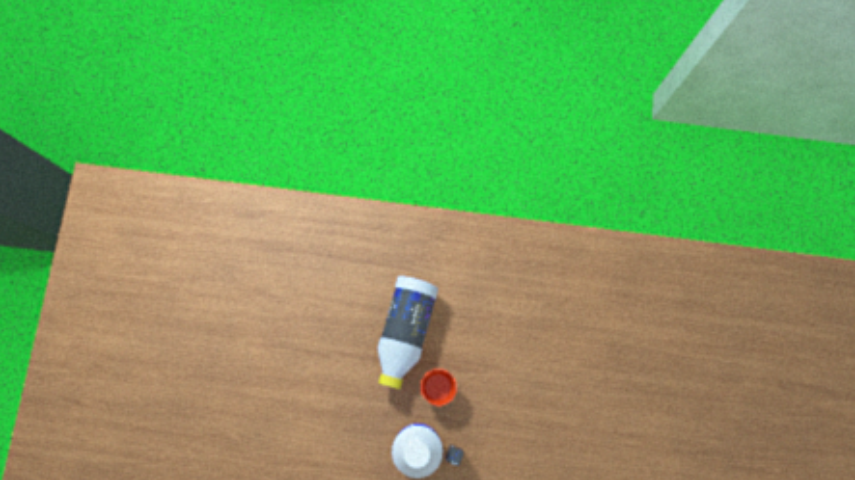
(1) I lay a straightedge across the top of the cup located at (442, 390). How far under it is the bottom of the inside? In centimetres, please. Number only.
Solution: 3.6
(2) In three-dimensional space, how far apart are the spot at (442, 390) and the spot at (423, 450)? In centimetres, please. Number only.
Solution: 15.2
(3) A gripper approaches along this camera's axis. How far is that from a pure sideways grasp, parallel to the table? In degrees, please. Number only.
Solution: 76
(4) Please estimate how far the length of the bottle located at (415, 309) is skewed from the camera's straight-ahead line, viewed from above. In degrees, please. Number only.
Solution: 15
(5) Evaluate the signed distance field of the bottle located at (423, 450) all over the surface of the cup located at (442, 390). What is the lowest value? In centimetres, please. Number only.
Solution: 2.9
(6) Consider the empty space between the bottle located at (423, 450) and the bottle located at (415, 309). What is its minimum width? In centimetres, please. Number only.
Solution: 5.0
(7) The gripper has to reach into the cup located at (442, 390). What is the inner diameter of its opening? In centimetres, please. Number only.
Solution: 4.6
